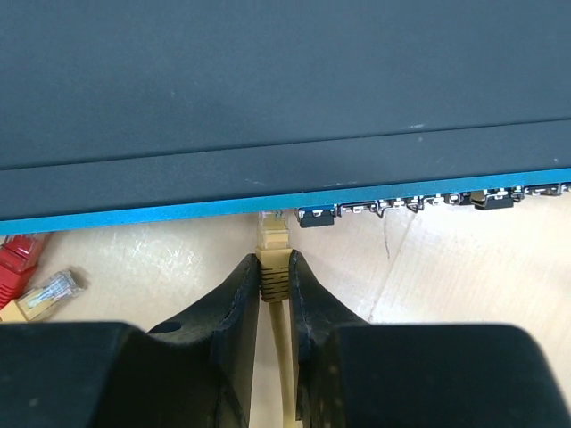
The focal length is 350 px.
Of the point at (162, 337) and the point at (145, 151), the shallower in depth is the point at (162, 337).
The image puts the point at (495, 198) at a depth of 13.2 cm.
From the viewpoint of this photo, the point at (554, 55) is 11.6 cm away.
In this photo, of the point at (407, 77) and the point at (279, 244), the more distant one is the point at (279, 244).
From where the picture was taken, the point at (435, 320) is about 16.9 cm away.
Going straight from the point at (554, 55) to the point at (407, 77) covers 5.1 cm.
